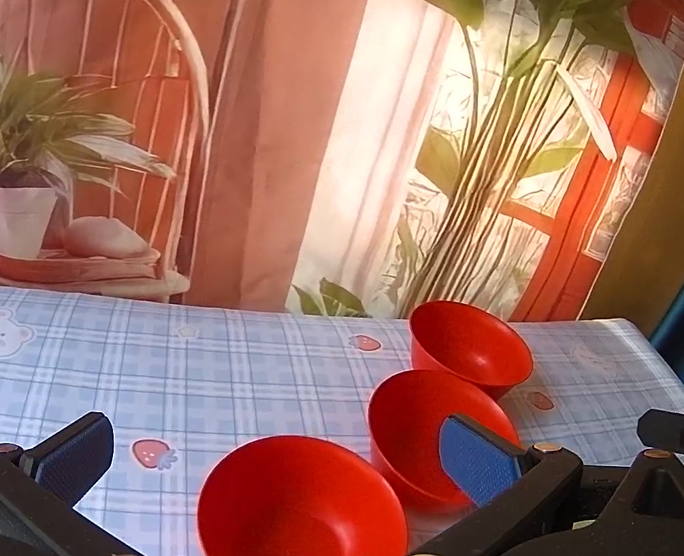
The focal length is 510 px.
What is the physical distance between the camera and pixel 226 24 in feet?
1.297

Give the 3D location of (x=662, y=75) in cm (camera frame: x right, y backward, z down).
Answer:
(38.9, -47.7, -23.7)

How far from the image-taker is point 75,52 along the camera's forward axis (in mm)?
380

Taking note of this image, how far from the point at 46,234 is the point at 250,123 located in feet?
0.818

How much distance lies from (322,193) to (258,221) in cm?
7.3

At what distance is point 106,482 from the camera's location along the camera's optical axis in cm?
27.8

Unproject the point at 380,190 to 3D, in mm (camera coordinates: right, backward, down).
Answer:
(41, -524, -91)

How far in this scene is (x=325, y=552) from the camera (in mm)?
279

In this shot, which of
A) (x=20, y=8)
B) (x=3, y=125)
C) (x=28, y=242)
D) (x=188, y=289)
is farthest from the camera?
(x=188, y=289)

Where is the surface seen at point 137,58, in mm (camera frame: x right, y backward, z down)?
(-178, -398, -200)

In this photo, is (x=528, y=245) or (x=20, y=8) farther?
(x=528, y=245)

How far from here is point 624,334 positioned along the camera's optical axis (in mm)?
626

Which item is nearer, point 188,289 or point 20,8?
point 20,8

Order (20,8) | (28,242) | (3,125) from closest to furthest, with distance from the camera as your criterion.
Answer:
(20,8), (3,125), (28,242)

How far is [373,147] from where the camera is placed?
0.493 metres

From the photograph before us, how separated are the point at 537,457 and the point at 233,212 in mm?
457

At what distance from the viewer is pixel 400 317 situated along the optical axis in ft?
2.066

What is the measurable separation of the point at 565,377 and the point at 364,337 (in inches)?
9.09

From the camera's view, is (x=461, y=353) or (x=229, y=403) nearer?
(x=229, y=403)

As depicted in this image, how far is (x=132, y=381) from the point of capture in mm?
354

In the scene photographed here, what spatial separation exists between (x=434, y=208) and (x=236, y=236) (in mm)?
217

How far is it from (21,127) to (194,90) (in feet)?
0.590

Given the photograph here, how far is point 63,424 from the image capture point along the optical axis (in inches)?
11.84
